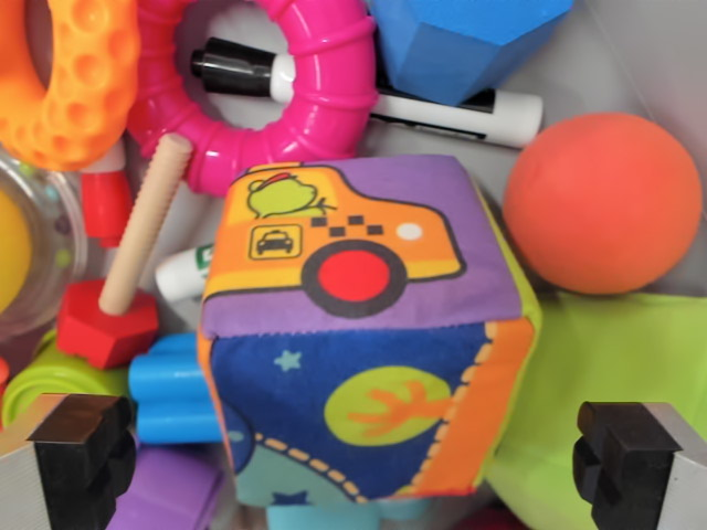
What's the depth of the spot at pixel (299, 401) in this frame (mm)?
About 140 mm.
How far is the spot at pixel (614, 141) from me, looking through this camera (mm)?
About 169 mm.
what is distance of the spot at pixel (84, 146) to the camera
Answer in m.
About 0.173 m.
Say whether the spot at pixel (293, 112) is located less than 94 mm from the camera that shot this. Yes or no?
No.
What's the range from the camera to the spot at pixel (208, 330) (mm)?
About 130 mm.
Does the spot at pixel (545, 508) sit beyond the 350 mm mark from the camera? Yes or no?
No.
